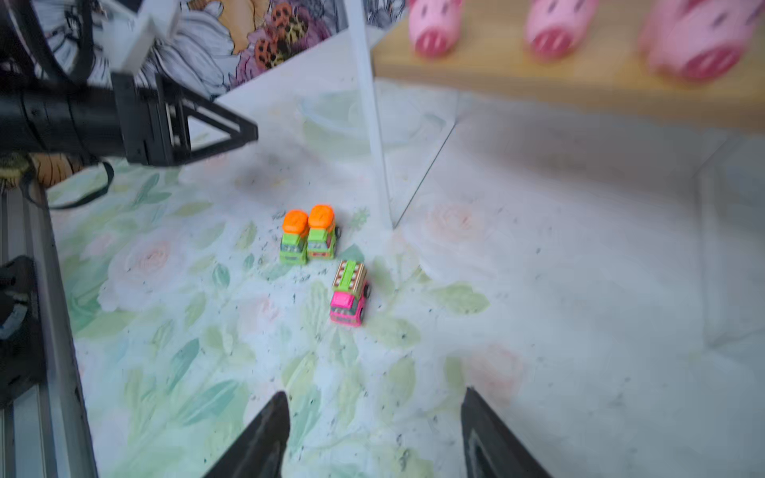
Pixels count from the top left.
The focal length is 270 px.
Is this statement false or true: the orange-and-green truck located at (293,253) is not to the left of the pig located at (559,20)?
false
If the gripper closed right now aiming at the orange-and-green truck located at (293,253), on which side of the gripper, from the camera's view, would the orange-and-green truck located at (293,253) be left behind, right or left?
left
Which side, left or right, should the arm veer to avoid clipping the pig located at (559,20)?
left
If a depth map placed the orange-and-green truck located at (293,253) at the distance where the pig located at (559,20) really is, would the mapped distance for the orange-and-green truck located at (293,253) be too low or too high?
too low
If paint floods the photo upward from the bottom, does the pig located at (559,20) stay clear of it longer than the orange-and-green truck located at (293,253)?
yes
